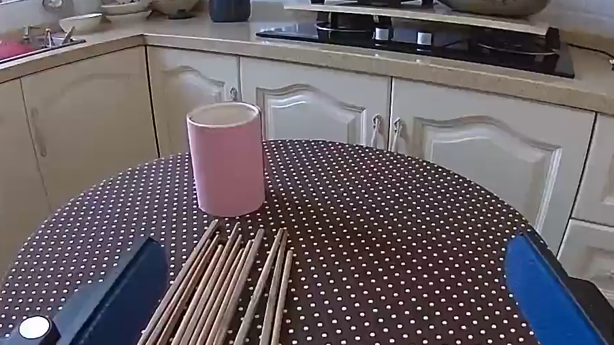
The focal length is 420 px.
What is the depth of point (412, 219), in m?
0.46
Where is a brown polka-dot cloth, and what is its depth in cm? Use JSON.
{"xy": [401, 231], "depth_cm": 44.4}
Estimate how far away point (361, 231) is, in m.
0.44
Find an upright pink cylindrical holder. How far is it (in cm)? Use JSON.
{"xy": [225, 158], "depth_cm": 44.2}
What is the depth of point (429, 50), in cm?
89.8
